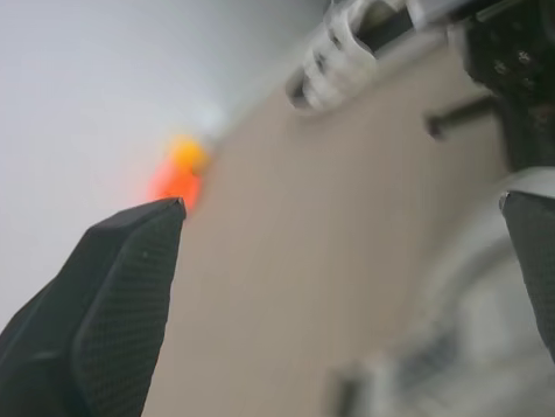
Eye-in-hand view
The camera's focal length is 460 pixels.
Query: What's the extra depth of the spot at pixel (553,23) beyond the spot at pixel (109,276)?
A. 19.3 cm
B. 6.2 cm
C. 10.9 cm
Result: C
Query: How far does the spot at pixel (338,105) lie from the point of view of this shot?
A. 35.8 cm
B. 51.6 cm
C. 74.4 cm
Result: B
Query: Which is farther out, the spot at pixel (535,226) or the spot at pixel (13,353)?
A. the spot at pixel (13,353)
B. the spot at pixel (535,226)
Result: B
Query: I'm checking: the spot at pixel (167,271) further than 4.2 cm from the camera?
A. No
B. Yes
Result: B
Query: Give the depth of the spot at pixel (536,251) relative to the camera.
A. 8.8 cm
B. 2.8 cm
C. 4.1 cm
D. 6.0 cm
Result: A
